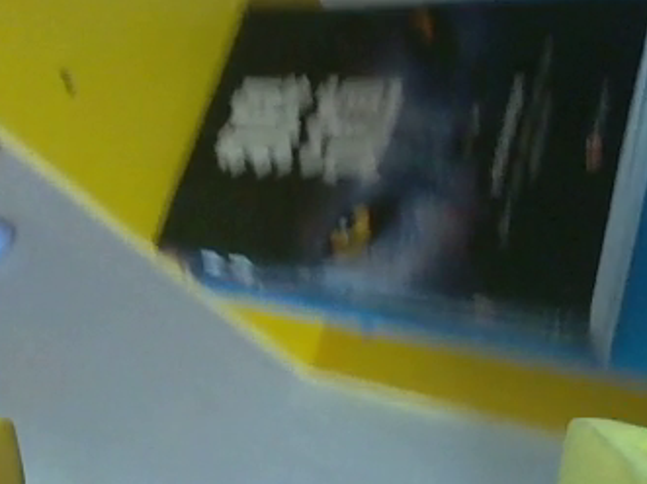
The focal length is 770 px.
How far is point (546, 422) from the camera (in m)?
0.411
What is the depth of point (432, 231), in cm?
30.3
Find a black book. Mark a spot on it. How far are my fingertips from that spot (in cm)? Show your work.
Where the fingertips would meet: pixel (290, 457), depth ~ 9.4 cm
Black book: pixel (429, 168), depth ~ 31.9 cm
Forward = object depth - fingertip depth = 31.9 - 9.4 = 22.5 cm
Right of the fingertips ~ 6.1 cm
Down from the fingertips ~ -4.0 cm
Distance = sqrt(forward**2 + right**2 + down**2) = sqrt(22.5**2 + 6.1**2 + (-4.0)**2) = 23.7 cm
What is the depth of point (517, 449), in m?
0.420
